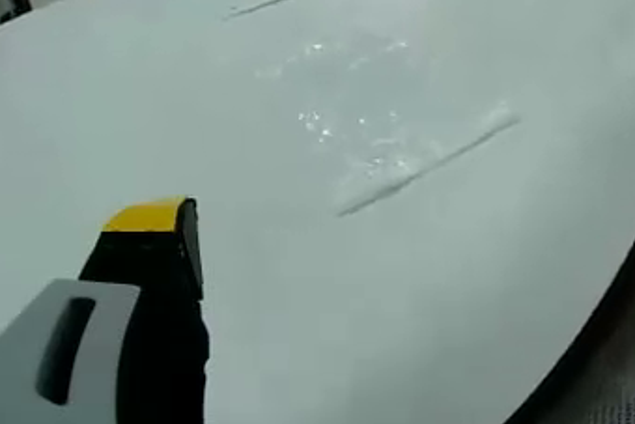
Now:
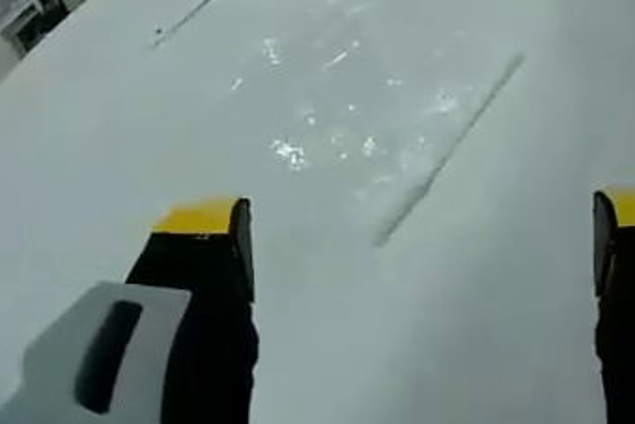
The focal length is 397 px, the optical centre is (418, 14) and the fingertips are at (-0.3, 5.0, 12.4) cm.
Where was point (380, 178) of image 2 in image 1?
[360, 173]
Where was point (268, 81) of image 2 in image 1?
[302, 79]
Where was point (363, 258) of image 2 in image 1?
[325, 227]
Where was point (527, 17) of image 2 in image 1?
[535, 91]
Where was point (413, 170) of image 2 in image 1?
[388, 174]
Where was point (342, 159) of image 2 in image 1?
[337, 152]
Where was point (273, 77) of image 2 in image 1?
[308, 77]
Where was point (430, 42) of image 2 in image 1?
[450, 87]
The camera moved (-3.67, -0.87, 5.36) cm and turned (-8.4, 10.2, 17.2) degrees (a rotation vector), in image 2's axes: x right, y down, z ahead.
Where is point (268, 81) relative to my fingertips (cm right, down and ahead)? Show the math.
Same point in image 1: (302, 79)
Lens distortion: too large to triangulate
Estimated depth ≈ 32.9 cm
Right of the camera ≈ -13.3 cm
Down from the camera ≈ 5.9 cm
Offset = (right, down, depth) − fingertips = (-13.3, 5.9, 32.9) − (-0.3, 5.0, 12.4) = (-13.0, 0.9, 20.5) cm
Would the fingertips close on that exact spot? no
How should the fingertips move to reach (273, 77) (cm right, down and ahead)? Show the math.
Same point in image 1: (308, 77)
Lens distortion: too large to triangulate
Estimated depth ≈ 33.1 cm
Right of the camera ≈ -12.8 cm
Down from the camera ≈ 5.6 cm
Offset = (right, down, depth) − fingertips = (-12.8, 5.6, 33.1) − (-0.3, 5.0, 12.4) = (-12.5, 0.6, 20.7) cm
Would the fingertips close on that exact spot? no
